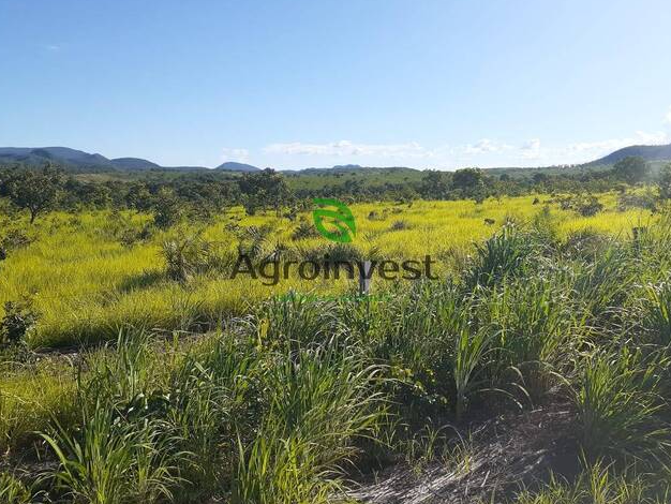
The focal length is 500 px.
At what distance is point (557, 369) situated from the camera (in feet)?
12.8

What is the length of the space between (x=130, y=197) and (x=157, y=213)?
1197 cm

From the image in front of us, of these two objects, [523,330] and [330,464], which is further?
[523,330]

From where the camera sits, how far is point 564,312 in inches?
155

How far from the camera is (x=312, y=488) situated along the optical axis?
2808 millimetres

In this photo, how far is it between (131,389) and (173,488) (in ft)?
2.24

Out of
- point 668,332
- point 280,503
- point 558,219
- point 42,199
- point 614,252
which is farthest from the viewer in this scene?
point 42,199

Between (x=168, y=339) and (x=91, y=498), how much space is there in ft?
11.6

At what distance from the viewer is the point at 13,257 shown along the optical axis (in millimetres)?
12054

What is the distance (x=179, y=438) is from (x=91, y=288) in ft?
21.5

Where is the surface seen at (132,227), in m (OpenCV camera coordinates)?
(-7.21, -0.86, 17.62)

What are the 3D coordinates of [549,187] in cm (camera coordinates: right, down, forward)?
(1794, -544, 4170)

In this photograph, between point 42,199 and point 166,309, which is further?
point 42,199

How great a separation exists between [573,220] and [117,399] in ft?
53.7

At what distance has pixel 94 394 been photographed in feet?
10.7

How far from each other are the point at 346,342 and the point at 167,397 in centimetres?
146

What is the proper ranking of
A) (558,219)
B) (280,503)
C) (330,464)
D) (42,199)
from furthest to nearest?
(42,199) > (558,219) > (330,464) > (280,503)

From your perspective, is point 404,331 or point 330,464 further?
point 404,331

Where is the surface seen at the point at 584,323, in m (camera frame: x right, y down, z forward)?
(2.20, 0.63, 4.40)

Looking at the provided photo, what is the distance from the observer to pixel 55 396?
12.0 ft

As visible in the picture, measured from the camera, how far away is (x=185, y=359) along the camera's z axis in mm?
3480

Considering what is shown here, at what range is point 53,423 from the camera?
3.54 meters

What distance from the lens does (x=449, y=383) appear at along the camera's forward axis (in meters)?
3.79
